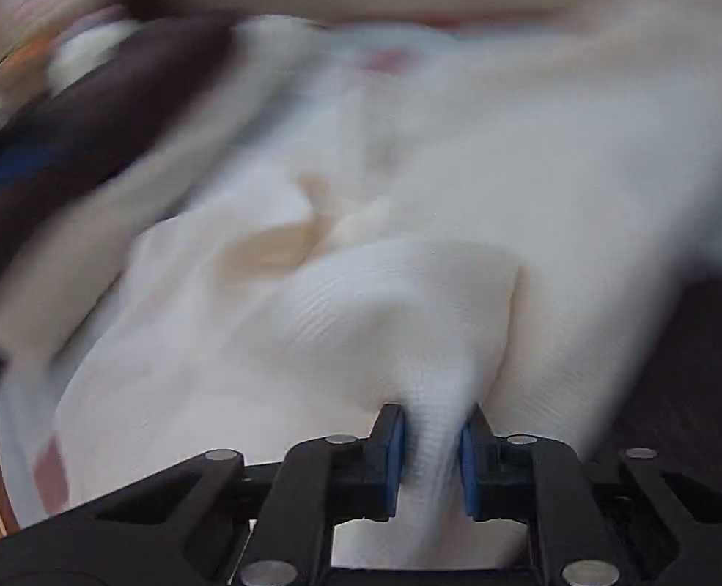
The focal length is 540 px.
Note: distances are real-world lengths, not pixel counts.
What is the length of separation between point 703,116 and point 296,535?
260 mm

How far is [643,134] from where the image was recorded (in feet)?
0.759

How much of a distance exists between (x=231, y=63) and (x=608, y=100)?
327 mm

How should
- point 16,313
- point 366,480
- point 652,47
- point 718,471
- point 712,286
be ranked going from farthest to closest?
point 16,313
point 652,47
point 712,286
point 718,471
point 366,480

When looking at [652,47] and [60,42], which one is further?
[60,42]

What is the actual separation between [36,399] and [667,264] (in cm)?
47.2

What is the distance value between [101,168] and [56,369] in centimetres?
17.3

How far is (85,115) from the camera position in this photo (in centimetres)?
38.9

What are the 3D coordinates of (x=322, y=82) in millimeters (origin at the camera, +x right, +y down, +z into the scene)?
(-39, -193, 477)

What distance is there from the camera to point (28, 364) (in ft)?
1.486

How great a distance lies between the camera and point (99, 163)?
1.320 feet

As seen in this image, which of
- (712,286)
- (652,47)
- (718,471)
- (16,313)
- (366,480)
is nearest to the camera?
(366,480)

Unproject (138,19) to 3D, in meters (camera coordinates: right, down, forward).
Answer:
(-0.369, -0.431, 0.744)

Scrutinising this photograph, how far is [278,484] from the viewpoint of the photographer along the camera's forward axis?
81 mm

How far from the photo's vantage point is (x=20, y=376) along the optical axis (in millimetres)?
451

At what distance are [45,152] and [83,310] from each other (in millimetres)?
137

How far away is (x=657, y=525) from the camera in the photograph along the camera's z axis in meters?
0.063

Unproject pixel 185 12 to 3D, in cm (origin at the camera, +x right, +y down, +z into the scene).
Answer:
(-27.8, -42.1, 72.5)

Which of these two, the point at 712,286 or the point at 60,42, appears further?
the point at 60,42

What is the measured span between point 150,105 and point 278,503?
41.8 cm

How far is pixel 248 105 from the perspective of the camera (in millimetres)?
459

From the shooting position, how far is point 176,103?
42.6 cm

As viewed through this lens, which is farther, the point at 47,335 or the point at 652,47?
the point at 47,335
